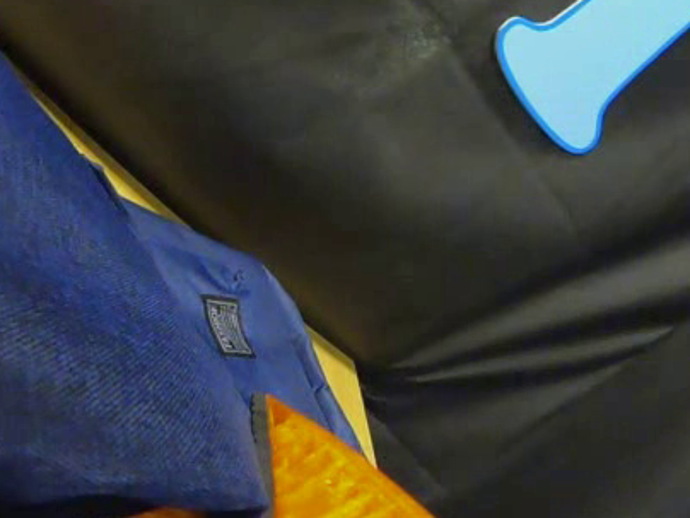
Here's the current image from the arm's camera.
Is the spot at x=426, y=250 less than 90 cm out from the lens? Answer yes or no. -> Yes.
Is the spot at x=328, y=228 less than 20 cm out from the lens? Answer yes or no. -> No.
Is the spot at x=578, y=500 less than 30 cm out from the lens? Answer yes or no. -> No.
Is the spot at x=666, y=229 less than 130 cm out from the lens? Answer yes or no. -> Yes.
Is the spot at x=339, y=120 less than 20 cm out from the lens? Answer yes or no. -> No.
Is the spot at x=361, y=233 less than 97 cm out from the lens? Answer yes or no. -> Yes.
